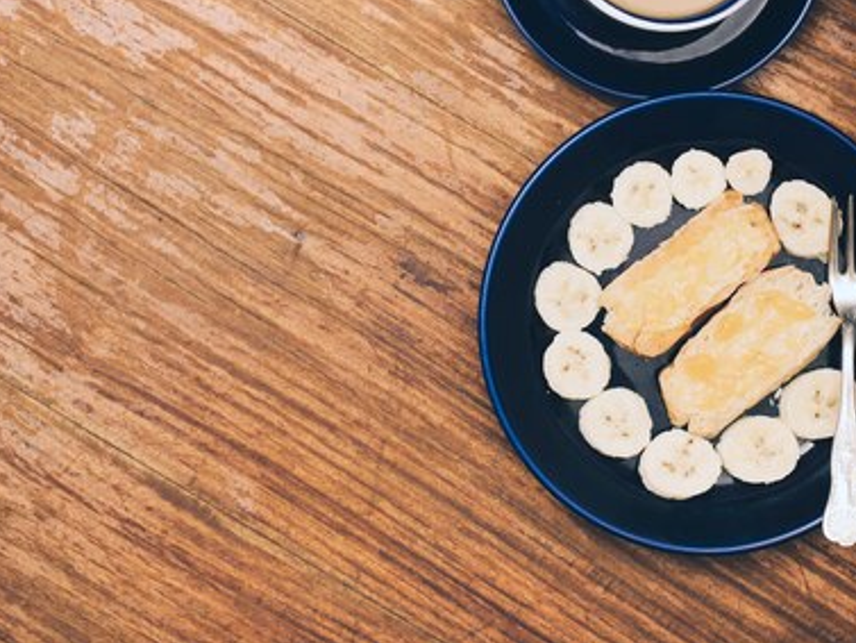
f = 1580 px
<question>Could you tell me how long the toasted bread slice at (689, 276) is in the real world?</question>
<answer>~87 mm</answer>
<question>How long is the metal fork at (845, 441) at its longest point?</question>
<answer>~148 mm</answer>
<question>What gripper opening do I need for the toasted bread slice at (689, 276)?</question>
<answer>~35 mm</answer>
